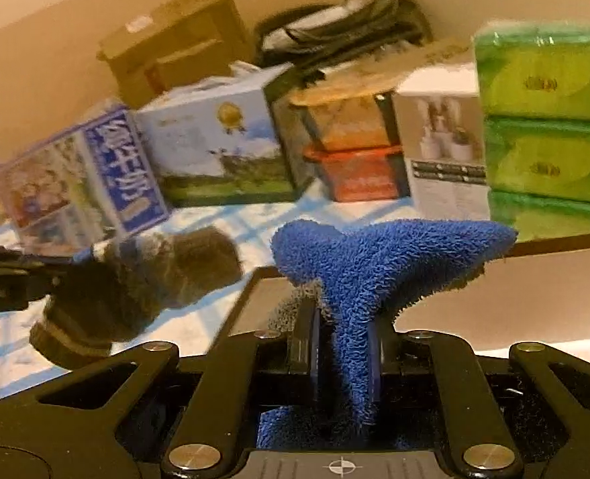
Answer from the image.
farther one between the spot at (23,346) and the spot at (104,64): The spot at (104,64).
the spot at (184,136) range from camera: 848 mm.
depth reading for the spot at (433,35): 1373 mm.
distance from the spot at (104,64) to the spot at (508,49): 1373 mm.
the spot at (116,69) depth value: 1345 mm.
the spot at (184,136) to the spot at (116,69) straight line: 674 mm.
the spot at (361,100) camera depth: 663 mm.
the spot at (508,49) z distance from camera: 426 mm.
